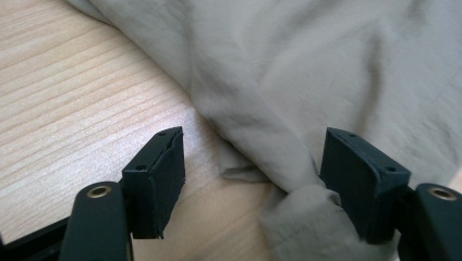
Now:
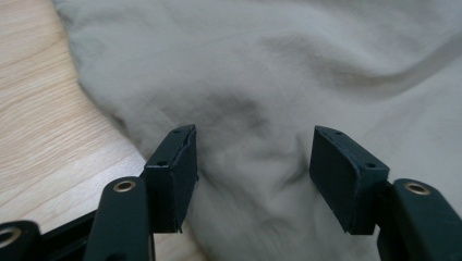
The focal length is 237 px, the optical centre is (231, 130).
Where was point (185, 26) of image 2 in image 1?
out of view
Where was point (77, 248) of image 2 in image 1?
on the gripper
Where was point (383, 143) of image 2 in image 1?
[285, 37]
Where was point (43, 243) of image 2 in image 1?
on the gripper
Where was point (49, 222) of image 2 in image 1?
out of view
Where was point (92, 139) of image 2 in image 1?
[18, 36]
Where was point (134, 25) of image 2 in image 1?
out of view
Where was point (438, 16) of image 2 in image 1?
out of view
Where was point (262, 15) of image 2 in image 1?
out of view
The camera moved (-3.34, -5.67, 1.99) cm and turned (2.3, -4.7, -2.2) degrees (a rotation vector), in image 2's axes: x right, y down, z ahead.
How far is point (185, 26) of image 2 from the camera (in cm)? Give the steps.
Match in image 1: out of view, so can't triangulate
Depth ≈ 14.8 cm
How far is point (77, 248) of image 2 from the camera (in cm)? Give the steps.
Match in image 1: it moves with the camera, so can't triangulate
Depth ≈ 6.0 cm
